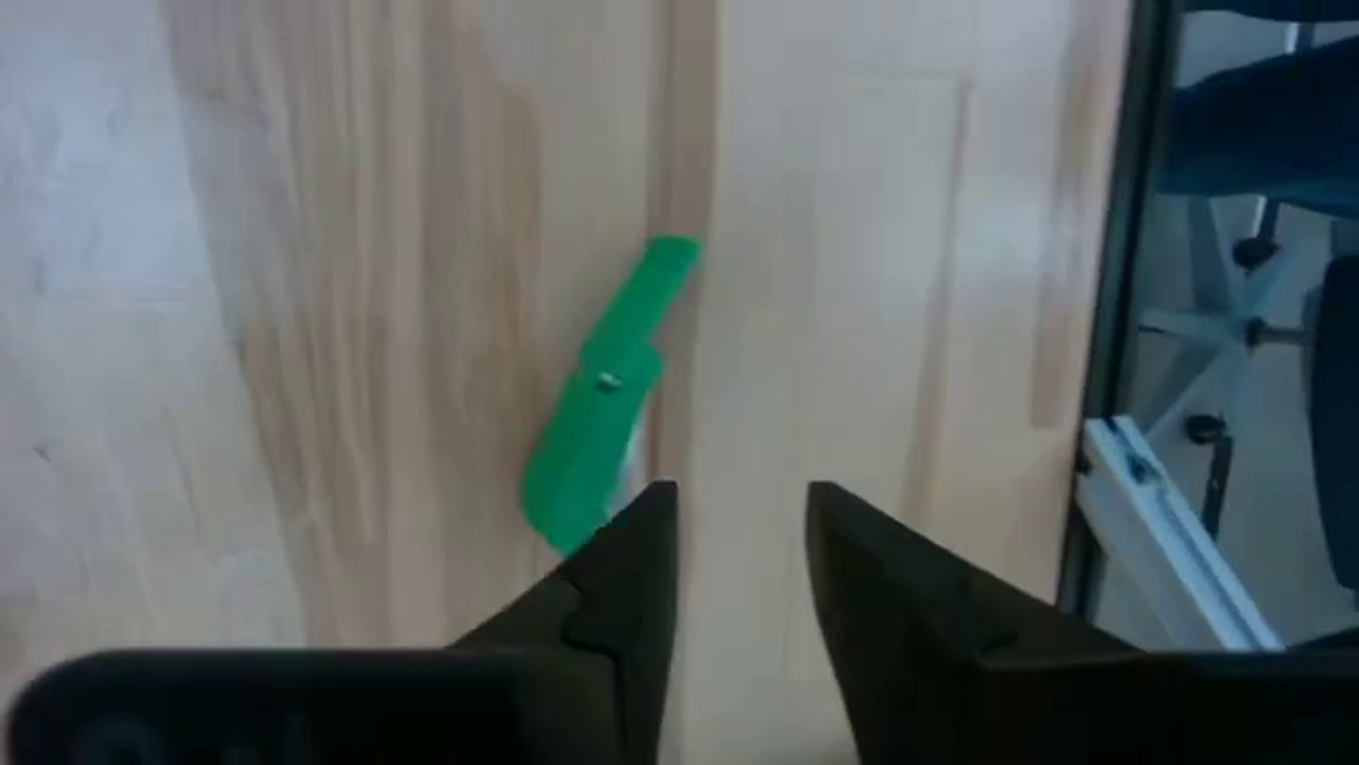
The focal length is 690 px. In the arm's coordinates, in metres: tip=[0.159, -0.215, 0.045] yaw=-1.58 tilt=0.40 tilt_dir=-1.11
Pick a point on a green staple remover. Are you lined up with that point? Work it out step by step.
Green staple remover: at (578, 457)
Spot straight below the gripper: (640, 430)
Offset right in the picture ≈ -0.018 m
Offset up in the picture ≈ -0.001 m
Picture right, in the arm's axes = (cos(yaw), sin(yaw)) = (cos(-1.58), sin(-1.58)) = (-0.009, -1.000)
Picture up, in the arm's axes = (-sin(yaw), cos(yaw)) = (1.000, -0.009)
Move = offset right × picture right + offset up × picture up = -0.018 × (-0.009, -1.000) + (-0.001) × (1.000, -0.009) = (-0.001, 0.018) m
Goal = tip + move = (0.159, -0.215) + (-0.001, 0.018) = (0.158, -0.197) m
Distance to move = √((-0.001)² + 0.018²) = 0.018 m
Lined up (within 0.02 m)? 0.018 < 0.02, so yes
